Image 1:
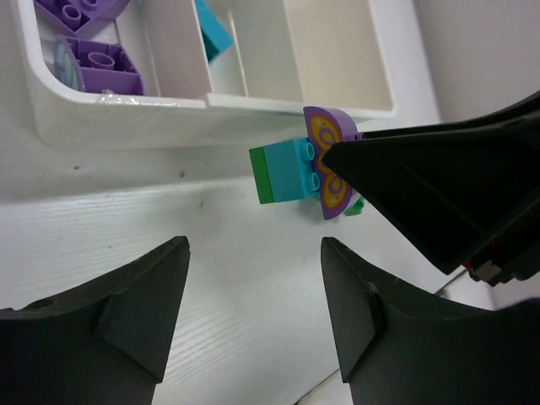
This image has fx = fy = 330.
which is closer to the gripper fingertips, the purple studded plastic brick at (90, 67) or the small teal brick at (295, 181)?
small teal brick

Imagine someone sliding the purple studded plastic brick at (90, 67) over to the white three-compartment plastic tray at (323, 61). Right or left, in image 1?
right

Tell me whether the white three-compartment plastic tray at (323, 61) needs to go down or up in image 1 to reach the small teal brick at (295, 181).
down

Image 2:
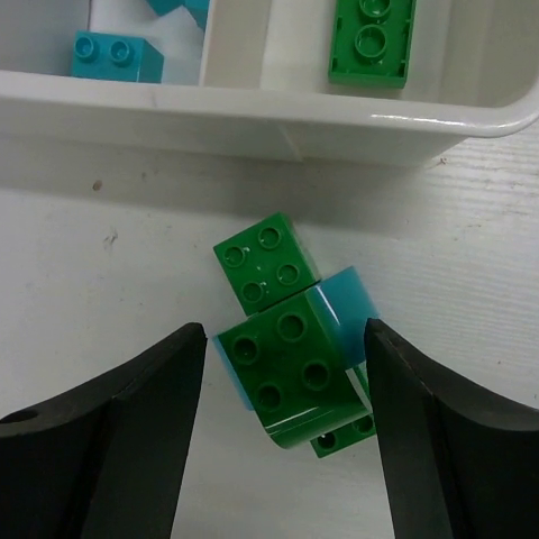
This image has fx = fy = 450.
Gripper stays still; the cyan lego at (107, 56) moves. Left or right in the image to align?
right

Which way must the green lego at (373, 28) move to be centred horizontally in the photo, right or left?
left

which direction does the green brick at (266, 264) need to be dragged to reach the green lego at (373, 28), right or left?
right

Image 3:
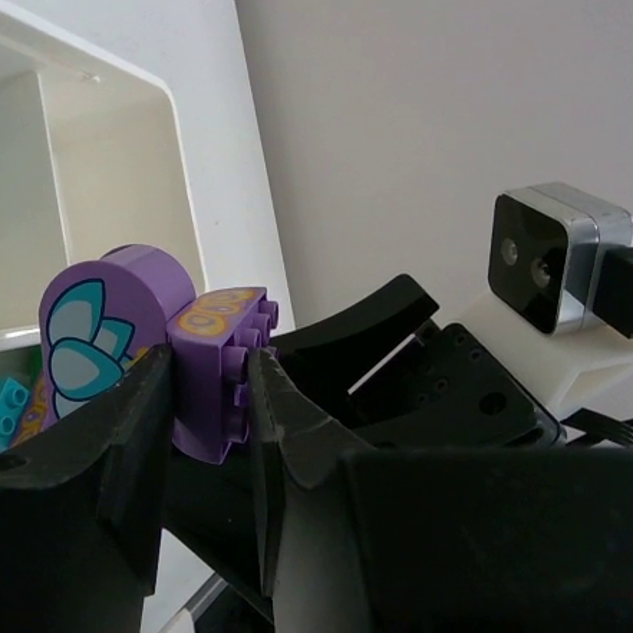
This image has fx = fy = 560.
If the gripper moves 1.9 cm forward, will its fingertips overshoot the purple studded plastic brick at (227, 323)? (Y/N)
Y

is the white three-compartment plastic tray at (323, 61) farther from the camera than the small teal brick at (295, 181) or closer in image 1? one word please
farther

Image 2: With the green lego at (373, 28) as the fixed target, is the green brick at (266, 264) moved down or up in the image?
up

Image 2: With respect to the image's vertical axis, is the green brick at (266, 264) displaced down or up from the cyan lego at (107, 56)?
down

